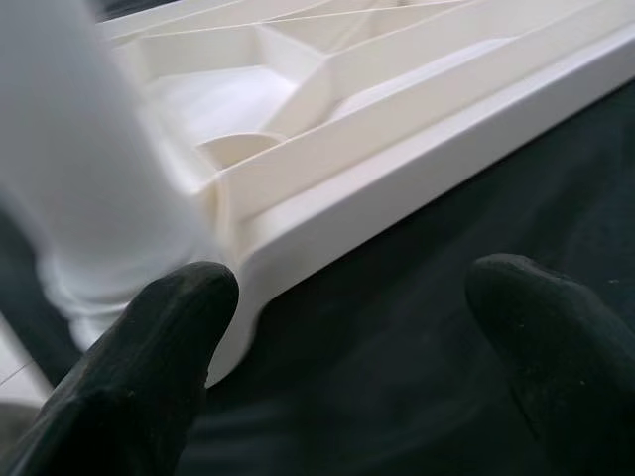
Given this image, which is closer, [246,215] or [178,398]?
[178,398]

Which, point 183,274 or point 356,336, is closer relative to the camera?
point 183,274

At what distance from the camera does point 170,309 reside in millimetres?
69

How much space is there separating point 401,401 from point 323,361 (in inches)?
1.06

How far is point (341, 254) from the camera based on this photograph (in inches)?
5.90

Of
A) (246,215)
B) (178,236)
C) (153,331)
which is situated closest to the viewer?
(153,331)

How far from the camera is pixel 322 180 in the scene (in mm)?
139

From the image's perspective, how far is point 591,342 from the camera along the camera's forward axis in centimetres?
6.3

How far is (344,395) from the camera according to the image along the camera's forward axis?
12.6 centimetres

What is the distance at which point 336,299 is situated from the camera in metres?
0.146

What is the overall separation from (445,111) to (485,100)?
0.021 meters

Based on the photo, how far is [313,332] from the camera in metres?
0.139

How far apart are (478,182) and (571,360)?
123 mm

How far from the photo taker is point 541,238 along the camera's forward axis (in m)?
0.156

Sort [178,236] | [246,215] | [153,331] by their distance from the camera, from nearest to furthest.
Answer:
[153,331] → [178,236] → [246,215]

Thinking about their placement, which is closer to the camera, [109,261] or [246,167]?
[109,261]

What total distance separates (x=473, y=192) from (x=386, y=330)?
0.251 ft

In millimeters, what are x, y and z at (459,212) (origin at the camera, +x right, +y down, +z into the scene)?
(59, -9, 168)

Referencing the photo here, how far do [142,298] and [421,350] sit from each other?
0.093 metres

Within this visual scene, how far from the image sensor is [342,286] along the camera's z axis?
0.150 metres

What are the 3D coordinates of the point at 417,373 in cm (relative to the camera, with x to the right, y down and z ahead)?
(3.1, 4.5, 12.8)

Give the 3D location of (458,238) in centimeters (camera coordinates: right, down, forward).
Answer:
(5.6, 0.2, 15.9)

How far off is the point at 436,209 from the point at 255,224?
0.082 meters
